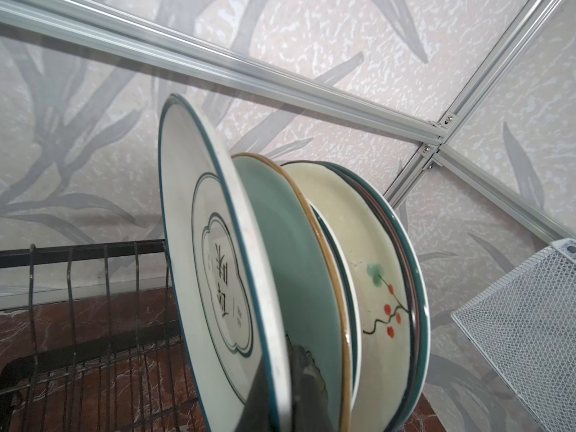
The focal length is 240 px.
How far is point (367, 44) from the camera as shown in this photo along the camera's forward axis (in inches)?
13.93

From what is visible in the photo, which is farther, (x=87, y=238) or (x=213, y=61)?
(x=87, y=238)

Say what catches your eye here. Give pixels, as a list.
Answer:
- racked white emblem plate [184, 187]

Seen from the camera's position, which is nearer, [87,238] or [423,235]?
[87,238]

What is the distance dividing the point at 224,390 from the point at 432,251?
55.3cm

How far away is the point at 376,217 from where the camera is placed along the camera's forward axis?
136 mm

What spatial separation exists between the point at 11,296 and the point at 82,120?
30.6 centimetres

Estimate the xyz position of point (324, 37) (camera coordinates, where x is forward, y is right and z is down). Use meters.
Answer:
(0.324, 0.048, -0.220)

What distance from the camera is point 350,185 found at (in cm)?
14.9

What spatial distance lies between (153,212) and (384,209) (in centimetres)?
37.6

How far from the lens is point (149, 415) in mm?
332

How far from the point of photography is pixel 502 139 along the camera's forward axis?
0.461 meters

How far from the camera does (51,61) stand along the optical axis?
0.765 feet

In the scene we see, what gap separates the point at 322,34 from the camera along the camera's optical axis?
0.320m

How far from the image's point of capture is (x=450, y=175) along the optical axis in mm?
531

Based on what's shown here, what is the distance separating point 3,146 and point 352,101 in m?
0.430

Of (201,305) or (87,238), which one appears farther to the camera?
(87,238)

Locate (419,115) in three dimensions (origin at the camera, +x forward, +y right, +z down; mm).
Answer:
(491, 262, -186)
